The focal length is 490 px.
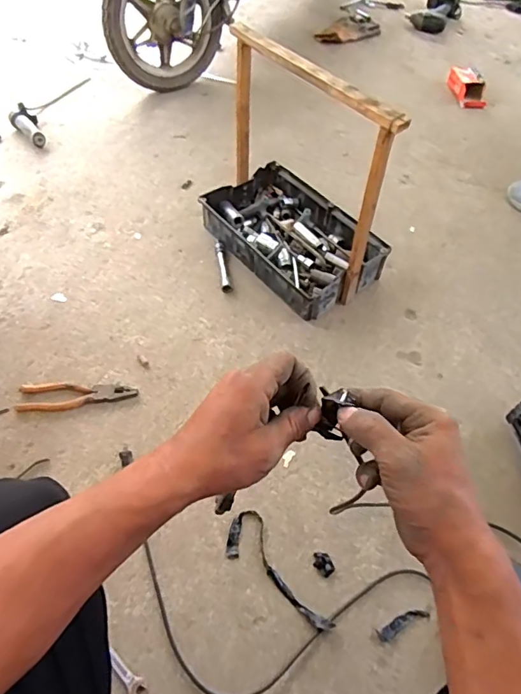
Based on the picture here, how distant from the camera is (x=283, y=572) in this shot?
2.203ft

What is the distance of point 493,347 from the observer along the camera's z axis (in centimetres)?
88.0

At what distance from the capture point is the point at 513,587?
291mm

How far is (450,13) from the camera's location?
1.534m

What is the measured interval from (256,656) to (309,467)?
0.859 feet

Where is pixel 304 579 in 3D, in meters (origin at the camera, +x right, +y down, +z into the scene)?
(0.060, 0.318, 0.669)

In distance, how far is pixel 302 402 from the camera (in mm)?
381

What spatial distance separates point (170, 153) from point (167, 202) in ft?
0.527

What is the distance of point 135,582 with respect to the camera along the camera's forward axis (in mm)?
653

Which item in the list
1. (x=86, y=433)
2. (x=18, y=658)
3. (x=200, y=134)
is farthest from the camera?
(x=200, y=134)

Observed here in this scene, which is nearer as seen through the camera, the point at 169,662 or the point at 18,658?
the point at 18,658

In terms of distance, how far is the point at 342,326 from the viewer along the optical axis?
90.6 cm

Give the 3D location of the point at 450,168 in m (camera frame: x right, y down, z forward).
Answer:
(0.445, -0.419, 1.149)

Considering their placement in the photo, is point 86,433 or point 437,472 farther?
point 86,433

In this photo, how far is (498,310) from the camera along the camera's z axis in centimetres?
91.7

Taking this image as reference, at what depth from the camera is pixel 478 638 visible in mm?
292

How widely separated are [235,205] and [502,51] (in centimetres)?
106.8

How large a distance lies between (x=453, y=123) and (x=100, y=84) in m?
0.928

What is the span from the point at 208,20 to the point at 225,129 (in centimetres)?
28.9

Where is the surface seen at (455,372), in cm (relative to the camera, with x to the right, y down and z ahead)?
(33.9, 4.4, 85.2)

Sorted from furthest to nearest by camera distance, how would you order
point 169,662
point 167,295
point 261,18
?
point 261,18
point 167,295
point 169,662

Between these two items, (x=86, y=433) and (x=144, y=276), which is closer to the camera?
(x=86, y=433)

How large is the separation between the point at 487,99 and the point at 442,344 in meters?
0.845
